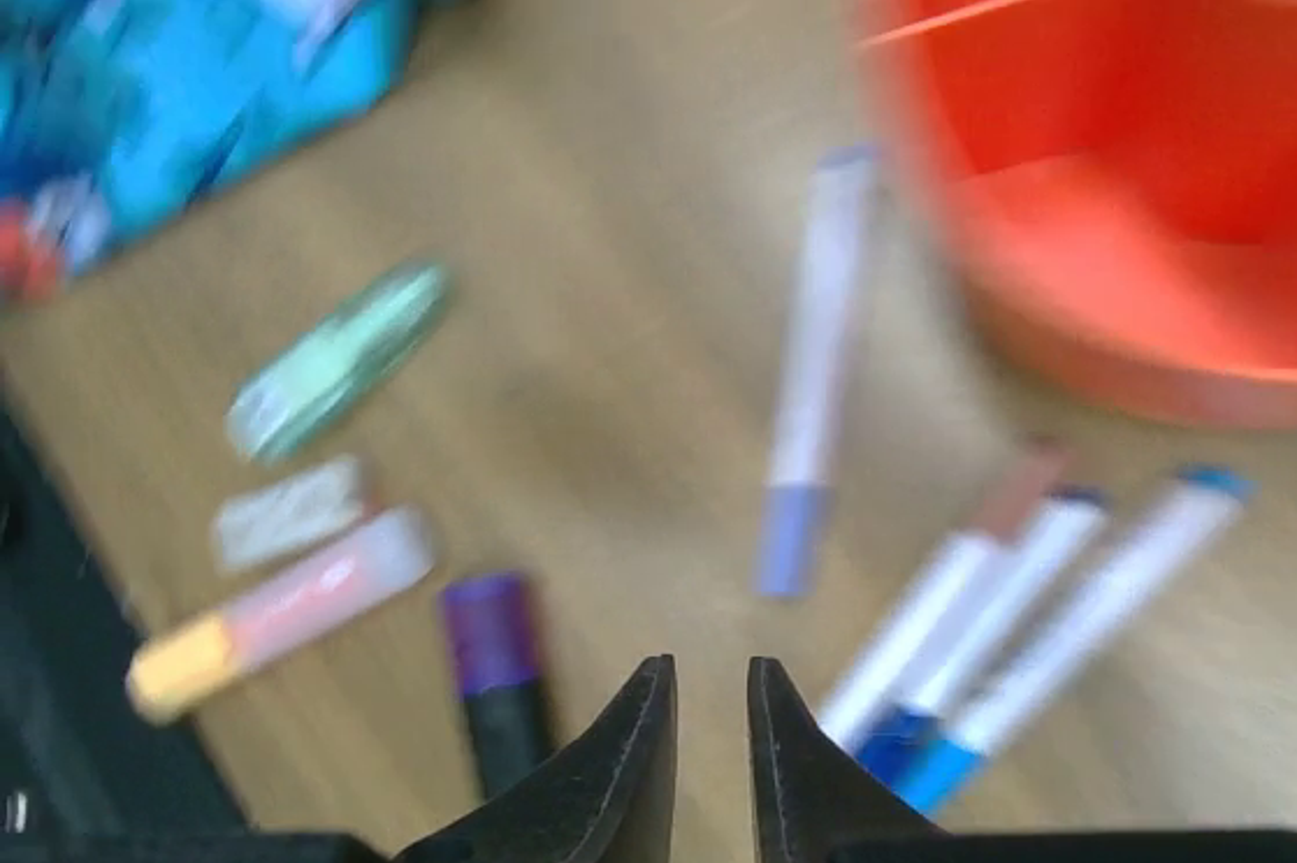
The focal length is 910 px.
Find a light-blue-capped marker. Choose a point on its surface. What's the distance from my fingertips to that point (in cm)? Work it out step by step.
Where the fingertips would meet: pixel (711, 680), depth ≈ 14.9 cm
Light-blue-capped marker: pixel (817, 356), depth ≈ 24.5 cm
Forward = object depth − fingertip depth = 24.5 − 14.9 = 9.6 cm
Right of the fingertips ≈ 2.5 cm
Down from the fingertips ≈ -7.4 cm
Distance = √(forward² + right² + down²) = √(9.6² + 2.5² + (-7.4)²) = 12.4 cm
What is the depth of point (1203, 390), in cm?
16.3
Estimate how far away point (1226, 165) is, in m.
0.168
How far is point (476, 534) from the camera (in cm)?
28.4
